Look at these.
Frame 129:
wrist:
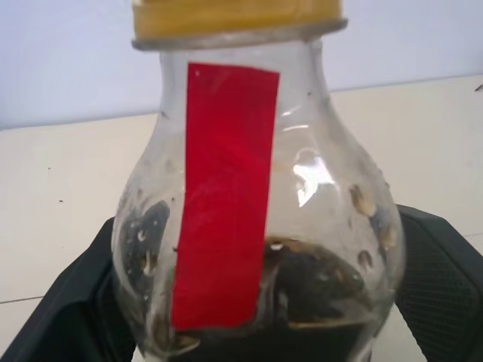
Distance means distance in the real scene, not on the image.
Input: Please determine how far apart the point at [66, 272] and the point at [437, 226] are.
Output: Roughly 8.7cm in a straight line.
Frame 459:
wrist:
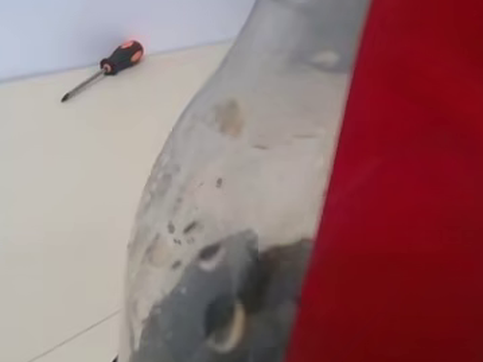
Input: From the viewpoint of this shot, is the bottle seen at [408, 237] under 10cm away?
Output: Yes.
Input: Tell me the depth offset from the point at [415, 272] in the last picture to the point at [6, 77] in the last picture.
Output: 50.8cm more distance.
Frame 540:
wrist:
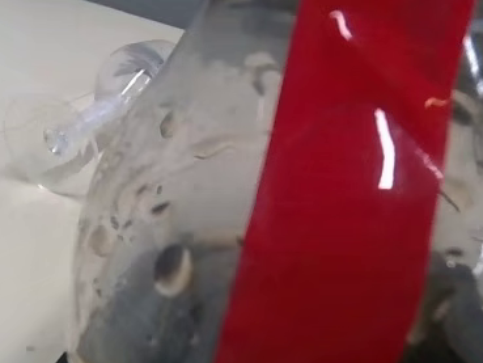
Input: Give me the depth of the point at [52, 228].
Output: Roughly 29.0cm from the viewpoint.
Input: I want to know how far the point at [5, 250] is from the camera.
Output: Estimated at 26.9cm.
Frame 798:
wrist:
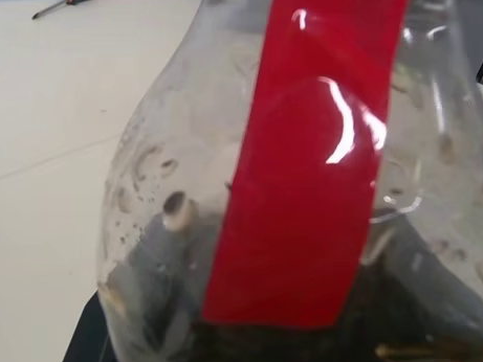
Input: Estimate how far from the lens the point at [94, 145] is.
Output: Estimated at 30.5cm.
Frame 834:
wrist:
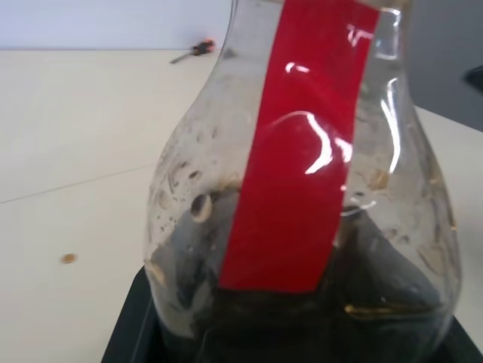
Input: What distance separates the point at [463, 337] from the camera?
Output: It's about 6.3cm away.
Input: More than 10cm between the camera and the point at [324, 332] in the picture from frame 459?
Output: No.
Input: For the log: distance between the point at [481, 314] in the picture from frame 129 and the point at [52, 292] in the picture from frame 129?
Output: Looks like 8.5cm.
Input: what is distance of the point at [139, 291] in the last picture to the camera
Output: About 6.3cm from the camera.
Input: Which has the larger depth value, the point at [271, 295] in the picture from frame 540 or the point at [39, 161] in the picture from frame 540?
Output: The point at [39, 161] in the picture from frame 540 is farther.
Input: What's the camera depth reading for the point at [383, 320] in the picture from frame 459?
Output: About 6.0cm from the camera.
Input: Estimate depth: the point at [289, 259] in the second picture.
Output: About 7.3cm from the camera.
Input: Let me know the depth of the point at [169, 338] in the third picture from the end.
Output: Somewhere near 6.5cm.
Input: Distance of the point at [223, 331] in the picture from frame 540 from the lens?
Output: Maybe 6.3cm.
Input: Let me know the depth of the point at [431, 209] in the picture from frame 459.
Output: About 7.1cm.
